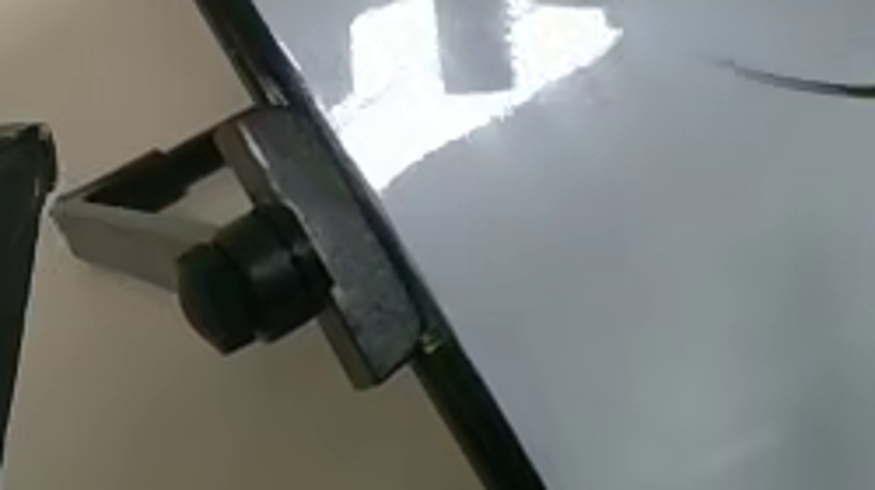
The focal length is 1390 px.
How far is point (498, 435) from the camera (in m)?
0.155
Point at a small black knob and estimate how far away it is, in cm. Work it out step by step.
Location: (253, 285)
Endpoints: (187, 313), (313, 251)
Size in pixels = sqrt((313 - 187)^2 + (313 - 251)^2) = 140 px
Real size ≈ 1.5 cm
Depth = focal length * real size / size in pixels = 1390 * 1.5 / 140 = 14.9 cm
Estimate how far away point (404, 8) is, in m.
0.168
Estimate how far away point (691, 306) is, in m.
0.165
